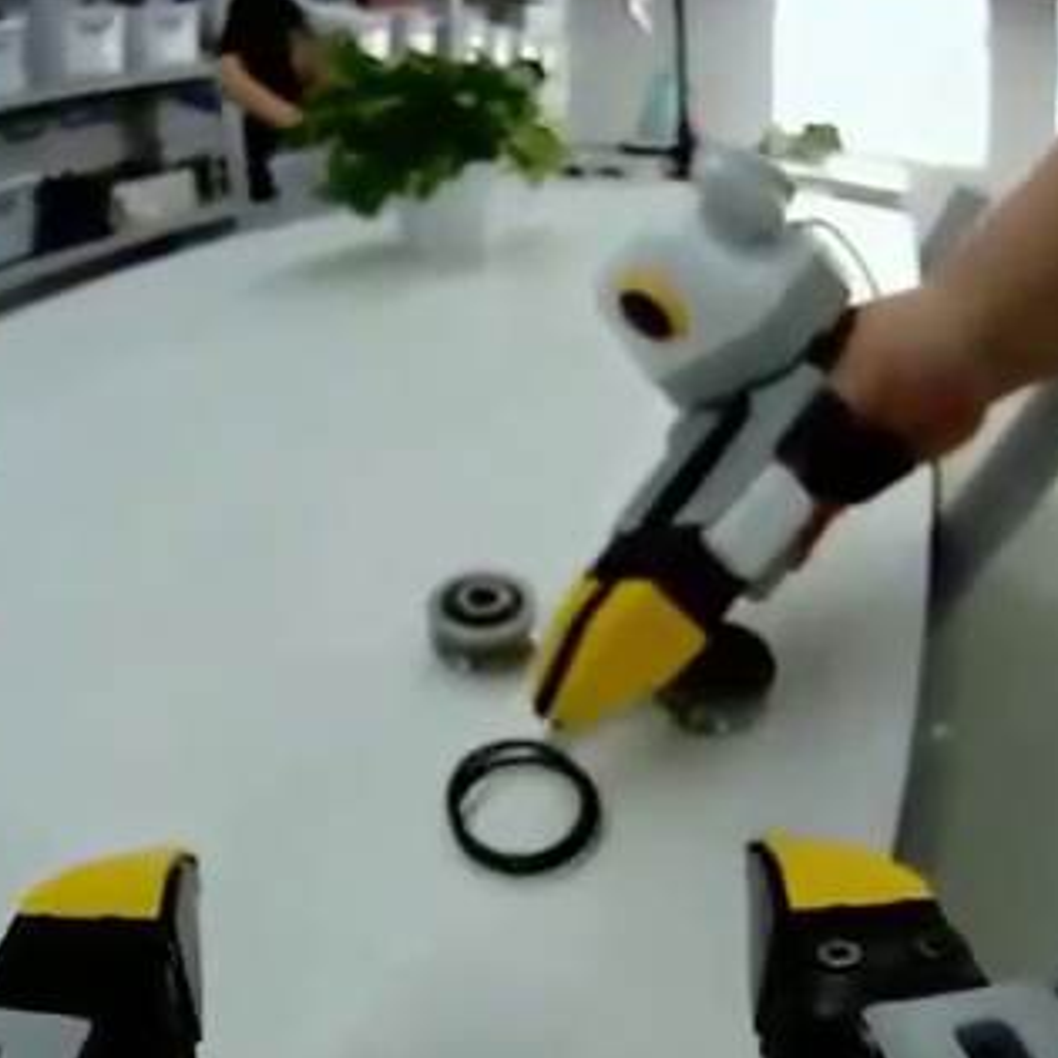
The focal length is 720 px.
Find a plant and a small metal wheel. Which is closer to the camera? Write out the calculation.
Plant: pixel (411, 119), depth ≈ 76.1 cm
Small metal wheel: pixel (478, 606), depth ≈ 26.5 cm
Depths: 26.5 < 76.1
Answer: small metal wheel
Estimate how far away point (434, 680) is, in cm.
25.8
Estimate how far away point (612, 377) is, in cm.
49.8
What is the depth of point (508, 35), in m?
3.492
